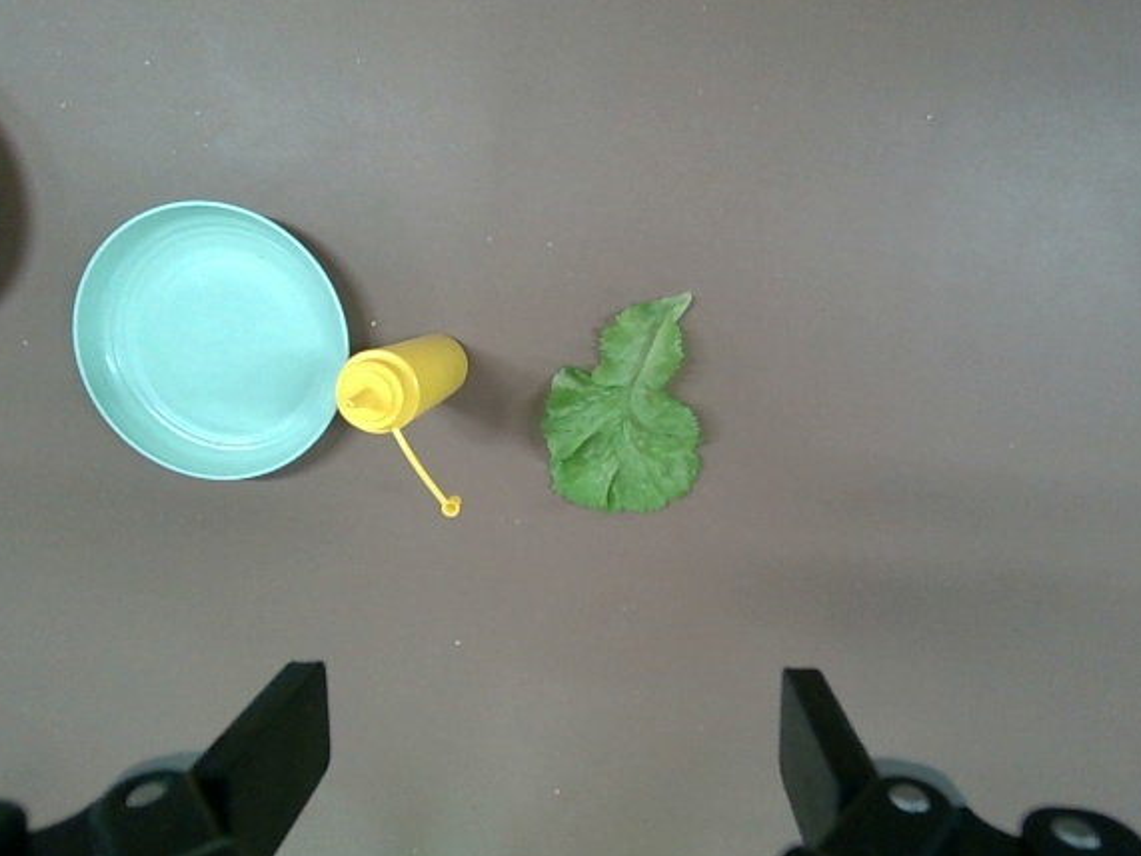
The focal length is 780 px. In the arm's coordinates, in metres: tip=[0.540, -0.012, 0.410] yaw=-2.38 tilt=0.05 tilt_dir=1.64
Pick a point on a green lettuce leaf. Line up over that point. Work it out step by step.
Green lettuce leaf: at (622, 441)
Going straight down, the gripper lands at: (608, 401)
Offset right in the image ≈ 0.010 m
Offset up in the image ≈ -0.029 m
Image right, in the arm's axes = (cos(yaw), sin(yaw)) = (cos(-2.38), sin(-2.38)) = (-0.724, -0.690)
Image up, in the arm's axes = (-sin(yaw), cos(yaw)) = (0.690, -0.724)
Move = offset right * image right + offset up * image up = 0.010 * (-0.724, -0.690) + (-0.029) * (0.690, -0.724) = (-0.027, 0.014) m
Target = tip + move = (0.540, -0.012) + (-0.027, 0.014) = (0.513, 0.002) m
Distance to move = sqrt((-0.027)^2 + 0.014^2) = 0.030 m
Lined up before moving (within 0.02 m)? 0.030 >= 0.02, so no
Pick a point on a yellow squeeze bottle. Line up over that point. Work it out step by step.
Yellow squeeze bottle: at (388, 385)
Going straight down, the gripper lands at: (608, 401)
Offset right in the image ≈ -0.115 m
Offset up in the image ≈ 0.032 m
Image right, in the arm's axes = (cos(yaw), sin(yaw)) = (cos(-2.38), sin(-2.38)) = (-0.724, -0.690)
Image up, in the arm's axes = (-sin(yaw), cos(yaw)) = (0.690, -0.724)
Move = offset right * image right + offset up * image up = -0.115 * (-0.724, -0.690) + 0.032 * (0.690, -0.724) = (0.105, 0.056) m
Target = tip + move = (0.540, -0.012) + (0.105, 0.056) = (0.645, 0.044) m
Distance to move = sqrt(0.105^2 + 0.056^2) = 0.119 m
Lined up before moving (within 0.02 m)? 0.119 >= 0.02, so no
